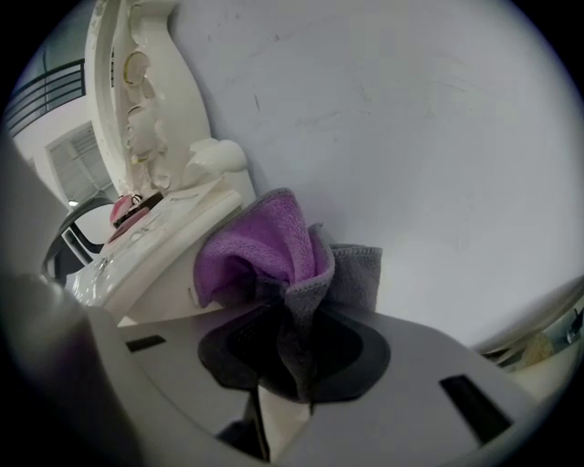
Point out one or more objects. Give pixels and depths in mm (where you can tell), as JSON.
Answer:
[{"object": "wall", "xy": [411, 137]}, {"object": "purple-grey cloth", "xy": [265, 251], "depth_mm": 110}]

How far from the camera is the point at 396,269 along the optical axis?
0.120 meters

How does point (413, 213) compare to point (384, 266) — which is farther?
point (384, 266)

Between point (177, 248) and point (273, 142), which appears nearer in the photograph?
point (177, 248)

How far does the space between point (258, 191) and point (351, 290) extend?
11.9cm

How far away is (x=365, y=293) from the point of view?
9.5cm

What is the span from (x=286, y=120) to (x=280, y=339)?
167 millimetres

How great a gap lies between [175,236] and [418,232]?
0.176 metres

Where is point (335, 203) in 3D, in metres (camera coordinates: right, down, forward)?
(0.032, -0.024, 0.108)

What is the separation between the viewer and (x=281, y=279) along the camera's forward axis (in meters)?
0.106

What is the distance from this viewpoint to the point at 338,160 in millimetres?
87

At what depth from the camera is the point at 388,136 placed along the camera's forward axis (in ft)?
0.213

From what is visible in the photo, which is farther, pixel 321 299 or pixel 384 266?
pixel 384 266

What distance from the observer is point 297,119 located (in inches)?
3.13

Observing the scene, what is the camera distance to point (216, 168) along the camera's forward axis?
0.093 metres

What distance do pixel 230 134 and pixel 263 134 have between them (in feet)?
0.118

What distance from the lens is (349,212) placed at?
0.351 ft

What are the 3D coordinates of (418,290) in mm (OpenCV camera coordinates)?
(143, 66, 123)
